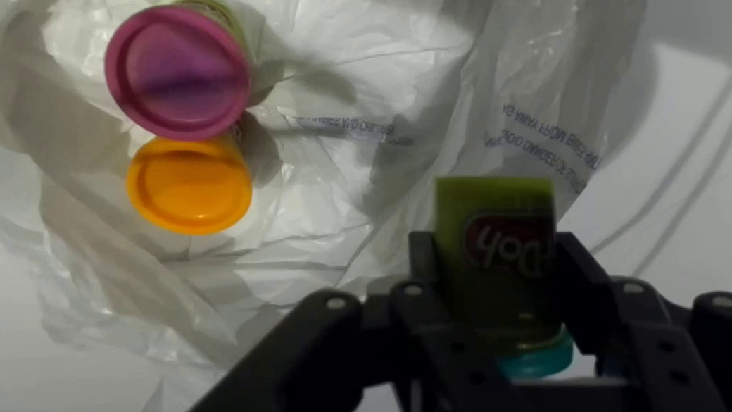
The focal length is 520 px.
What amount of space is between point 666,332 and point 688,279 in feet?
1.178

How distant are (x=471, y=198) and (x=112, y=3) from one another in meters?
0.174

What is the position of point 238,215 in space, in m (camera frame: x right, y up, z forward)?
(-0.057, -0.004, 0.236)

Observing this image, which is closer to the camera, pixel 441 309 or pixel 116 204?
pixel 441 309

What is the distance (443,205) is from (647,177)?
23.8cm

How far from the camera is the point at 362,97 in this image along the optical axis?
0.262 meters

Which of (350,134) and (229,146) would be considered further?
(350,134)

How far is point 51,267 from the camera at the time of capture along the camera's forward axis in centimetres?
22.0

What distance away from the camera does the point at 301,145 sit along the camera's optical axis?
27.5 cm

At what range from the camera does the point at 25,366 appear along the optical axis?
0.368 m

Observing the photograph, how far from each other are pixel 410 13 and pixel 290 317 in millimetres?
174

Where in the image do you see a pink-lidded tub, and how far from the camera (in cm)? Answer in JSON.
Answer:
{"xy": [178, 70], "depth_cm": 19.8}

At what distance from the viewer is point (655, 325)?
101 mm

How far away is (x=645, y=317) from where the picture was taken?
111 millimetres

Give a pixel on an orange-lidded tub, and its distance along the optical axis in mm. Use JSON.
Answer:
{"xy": [188, 184], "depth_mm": 227}

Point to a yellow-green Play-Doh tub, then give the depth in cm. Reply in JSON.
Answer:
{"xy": [488, 208], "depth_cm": 15.2}

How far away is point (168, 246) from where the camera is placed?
285 mm

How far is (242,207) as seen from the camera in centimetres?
23.5

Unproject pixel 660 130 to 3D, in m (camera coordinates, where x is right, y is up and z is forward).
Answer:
(0.181, 0.046, 0.306)

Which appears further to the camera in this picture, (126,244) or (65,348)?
(65,348)
